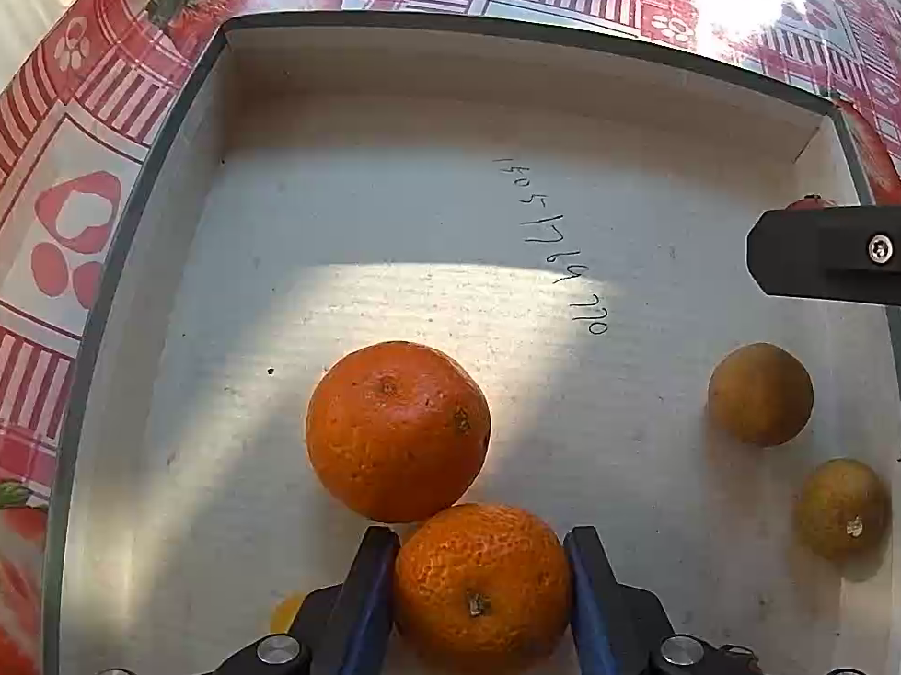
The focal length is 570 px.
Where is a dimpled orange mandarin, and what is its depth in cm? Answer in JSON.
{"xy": [480, 591], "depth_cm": 9.9}
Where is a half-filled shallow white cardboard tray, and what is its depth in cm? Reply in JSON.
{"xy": [383, 73], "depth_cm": 16.0}
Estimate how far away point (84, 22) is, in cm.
11.5
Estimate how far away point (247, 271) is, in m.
0.148
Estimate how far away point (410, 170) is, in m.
0.161
